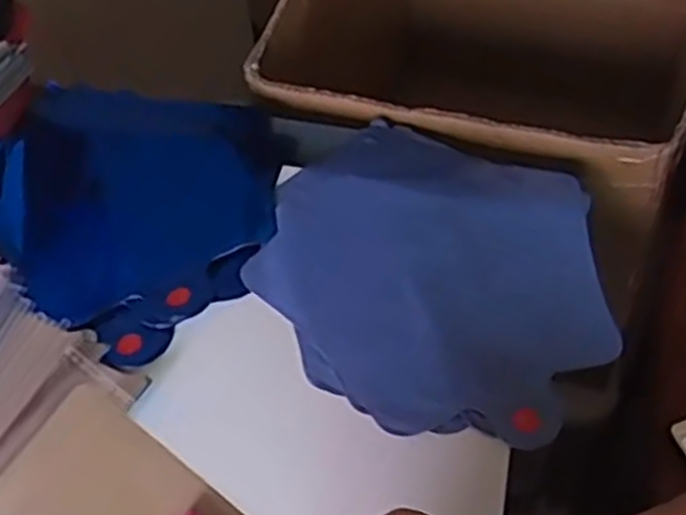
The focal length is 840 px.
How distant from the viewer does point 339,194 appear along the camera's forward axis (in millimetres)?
608

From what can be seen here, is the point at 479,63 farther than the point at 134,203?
Yes

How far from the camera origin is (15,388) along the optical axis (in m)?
0.51

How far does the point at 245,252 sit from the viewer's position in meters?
0.58

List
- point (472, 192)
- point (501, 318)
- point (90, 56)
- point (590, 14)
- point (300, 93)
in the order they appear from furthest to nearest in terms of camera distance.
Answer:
point (90, 56) → point (590, 14) → point (300, 93) → point (472, 192) → point (501, 318)

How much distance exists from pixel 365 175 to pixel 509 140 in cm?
13.7

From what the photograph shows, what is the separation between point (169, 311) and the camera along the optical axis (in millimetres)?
545

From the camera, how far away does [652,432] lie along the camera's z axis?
90.3cm

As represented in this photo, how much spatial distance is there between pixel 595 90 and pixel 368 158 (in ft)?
2.26

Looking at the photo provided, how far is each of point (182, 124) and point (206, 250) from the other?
0.13 m

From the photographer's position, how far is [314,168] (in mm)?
631

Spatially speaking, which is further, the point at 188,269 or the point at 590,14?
the point at 590,14

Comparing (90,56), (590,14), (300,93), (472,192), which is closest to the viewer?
(472,192)

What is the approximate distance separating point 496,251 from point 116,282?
25.8cm

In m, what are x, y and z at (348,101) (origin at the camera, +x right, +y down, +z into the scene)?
(0.005, -0.132, 0.706)

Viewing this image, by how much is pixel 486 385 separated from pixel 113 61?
1.02 m

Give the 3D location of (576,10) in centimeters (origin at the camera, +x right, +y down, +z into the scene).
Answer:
(32.4, -34.1, 114.2)

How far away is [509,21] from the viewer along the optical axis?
1.17 meters

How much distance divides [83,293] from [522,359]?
29.2cm

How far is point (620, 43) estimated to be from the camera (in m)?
1.16

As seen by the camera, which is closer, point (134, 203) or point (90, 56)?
point (134, 203)

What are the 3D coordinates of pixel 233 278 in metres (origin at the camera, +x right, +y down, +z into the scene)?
(-0.073, 0.014, 0.566)

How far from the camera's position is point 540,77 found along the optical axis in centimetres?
121.6
